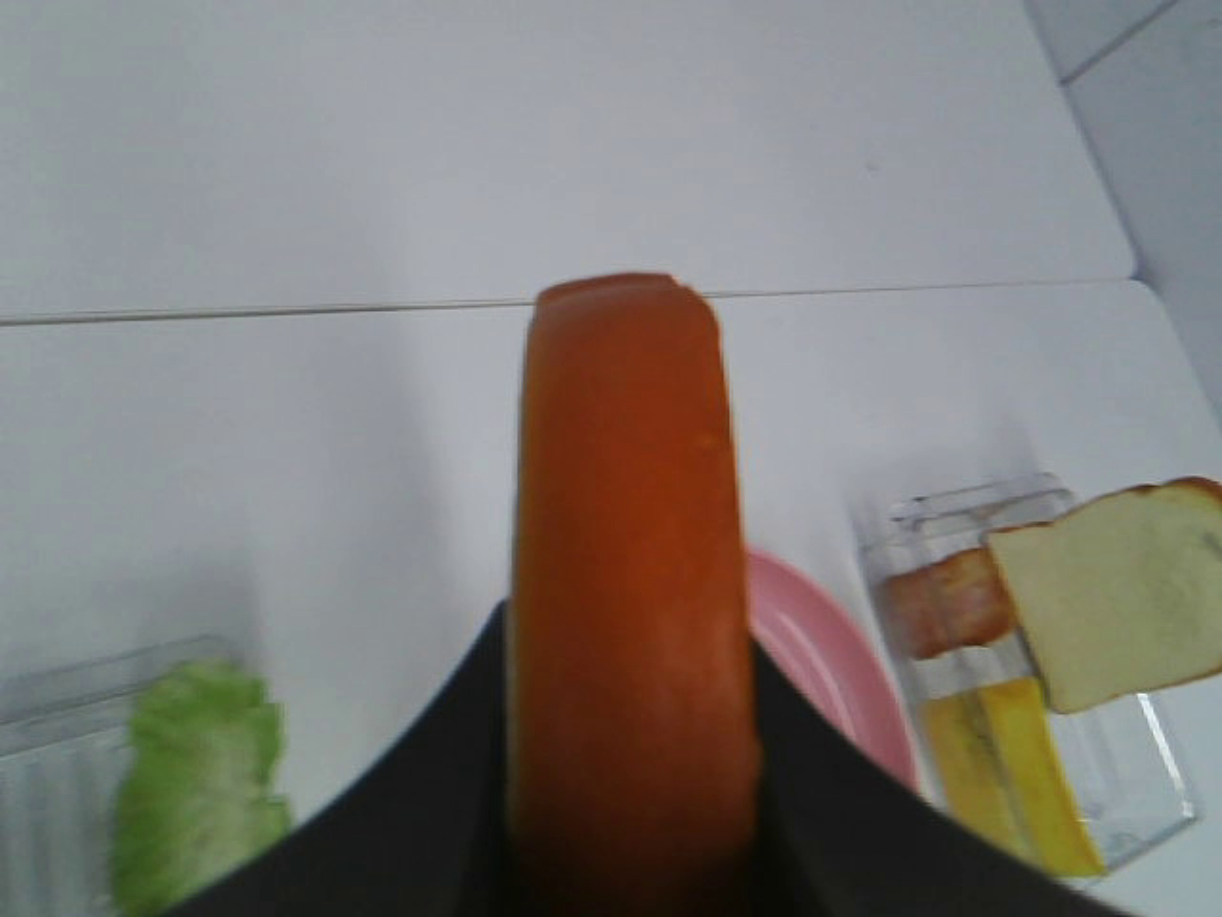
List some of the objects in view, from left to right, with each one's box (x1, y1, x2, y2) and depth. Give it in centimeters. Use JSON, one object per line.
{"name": "clear plastic tray", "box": [0, 636, 239, 917], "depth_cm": 32.6}
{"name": "green lettuce leaf", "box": [111, 661, 292, 917], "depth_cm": 31.4}
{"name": "pink plate", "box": [748, 550, 916, 789], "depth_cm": 46.5}
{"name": "clear plastic tray", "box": [863, 474, 1197, 871], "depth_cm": 54.1}
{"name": "bread slice", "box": [884, 548, 1014, 659], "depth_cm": 46.3}
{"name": "yellow cheese slice", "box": [924, 678, 1106, 877], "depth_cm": 44.7}
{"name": "bread slice", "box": [987, 478, 1222, 713], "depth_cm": 50.6}

